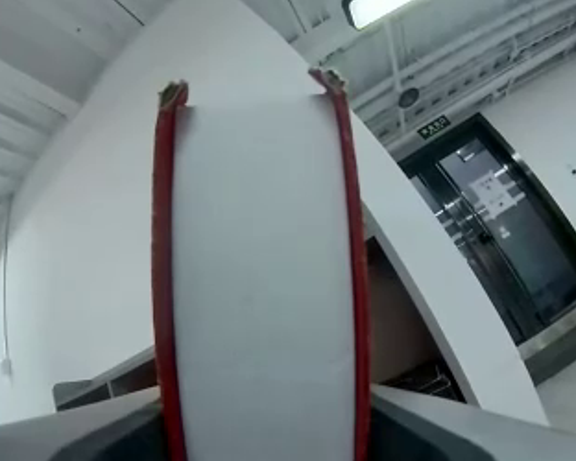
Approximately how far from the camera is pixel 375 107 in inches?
96.77

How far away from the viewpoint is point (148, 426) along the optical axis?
56mm

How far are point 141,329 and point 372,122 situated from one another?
268.2 centimetres

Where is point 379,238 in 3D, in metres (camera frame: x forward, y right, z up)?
(0.328, 0.110, -0.009)

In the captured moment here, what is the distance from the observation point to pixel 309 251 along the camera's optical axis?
68 mm

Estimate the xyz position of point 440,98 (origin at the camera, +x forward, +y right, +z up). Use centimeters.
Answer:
(268.4, 162.6, 142.5)

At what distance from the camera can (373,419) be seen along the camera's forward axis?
6.5 cm

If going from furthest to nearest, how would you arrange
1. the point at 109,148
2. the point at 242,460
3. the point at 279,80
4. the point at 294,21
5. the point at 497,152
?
the point at 497,152, the point at 294,21, the point at 109,148, the point at 279,80, the point at 242,460

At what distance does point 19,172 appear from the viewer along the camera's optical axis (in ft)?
5.121

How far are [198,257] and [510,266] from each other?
325.0 centimetres

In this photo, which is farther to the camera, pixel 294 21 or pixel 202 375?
pixel 294 21

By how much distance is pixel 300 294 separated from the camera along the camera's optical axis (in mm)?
67

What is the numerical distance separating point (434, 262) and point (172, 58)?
43.94 inches

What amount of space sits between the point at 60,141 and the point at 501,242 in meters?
3.752

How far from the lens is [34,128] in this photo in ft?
4.583

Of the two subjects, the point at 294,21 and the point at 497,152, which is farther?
the point at 497,152

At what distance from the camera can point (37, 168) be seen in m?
1.439

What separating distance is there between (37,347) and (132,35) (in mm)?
1673

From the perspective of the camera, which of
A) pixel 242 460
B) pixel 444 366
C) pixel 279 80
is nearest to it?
pixel 242 460

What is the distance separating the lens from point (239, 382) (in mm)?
62

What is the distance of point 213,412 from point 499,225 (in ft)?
10.881

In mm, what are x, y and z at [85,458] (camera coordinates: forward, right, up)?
(39, -42, -47)
